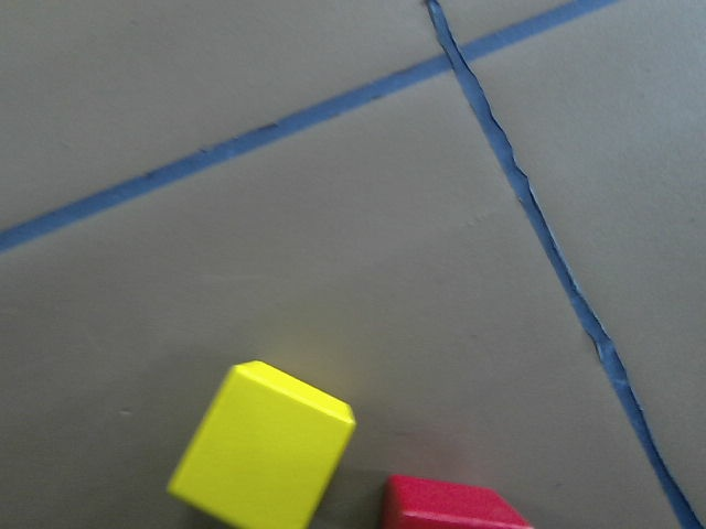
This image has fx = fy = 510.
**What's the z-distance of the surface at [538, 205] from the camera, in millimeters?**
253 mm.

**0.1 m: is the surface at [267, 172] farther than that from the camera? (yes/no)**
Yes.

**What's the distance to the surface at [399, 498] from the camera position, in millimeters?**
199 mm.

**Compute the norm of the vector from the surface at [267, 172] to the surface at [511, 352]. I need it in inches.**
5.7 in.

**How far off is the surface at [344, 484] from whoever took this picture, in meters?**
0.230 m.

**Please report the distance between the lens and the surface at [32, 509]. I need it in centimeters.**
22.1 cm.

